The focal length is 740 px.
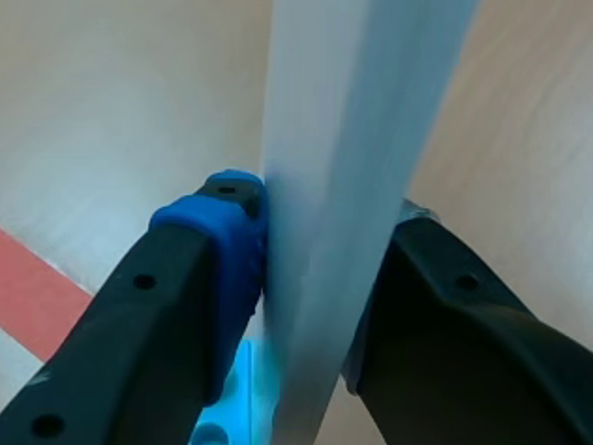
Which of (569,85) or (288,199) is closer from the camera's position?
(288,199)

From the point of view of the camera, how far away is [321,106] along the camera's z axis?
0.072 m

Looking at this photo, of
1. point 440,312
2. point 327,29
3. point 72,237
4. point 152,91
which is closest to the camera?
point 327,29

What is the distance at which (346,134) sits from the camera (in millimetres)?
63

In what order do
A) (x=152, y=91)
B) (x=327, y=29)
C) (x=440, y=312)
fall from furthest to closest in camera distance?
(x=152, y=91) → (x=440, y=312) → (x=327, y=29)

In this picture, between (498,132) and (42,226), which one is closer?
(42,226)

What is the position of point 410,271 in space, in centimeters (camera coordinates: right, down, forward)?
(1.4, 0.6, 9.7)

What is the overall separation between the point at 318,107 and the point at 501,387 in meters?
0.035

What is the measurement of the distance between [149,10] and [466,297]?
0.600 ft

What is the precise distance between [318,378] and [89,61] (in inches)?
6.34

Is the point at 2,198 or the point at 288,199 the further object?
the point at 2,198

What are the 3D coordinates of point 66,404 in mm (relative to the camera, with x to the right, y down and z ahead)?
(-22, 17, 69)

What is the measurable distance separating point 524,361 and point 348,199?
1.00 inches

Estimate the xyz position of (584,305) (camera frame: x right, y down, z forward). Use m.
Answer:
(0.071, 0.020, 0.192)

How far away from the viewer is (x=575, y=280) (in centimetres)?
19.6

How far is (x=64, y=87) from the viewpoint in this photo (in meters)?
0.217

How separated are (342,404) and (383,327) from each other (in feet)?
0.231

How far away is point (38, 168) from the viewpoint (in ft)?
0.655

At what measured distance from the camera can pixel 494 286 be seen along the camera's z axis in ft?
0.308

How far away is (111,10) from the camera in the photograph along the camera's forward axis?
0.238 m

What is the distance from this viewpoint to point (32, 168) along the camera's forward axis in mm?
199

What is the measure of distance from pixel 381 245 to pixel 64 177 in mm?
144

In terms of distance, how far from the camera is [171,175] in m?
0.202
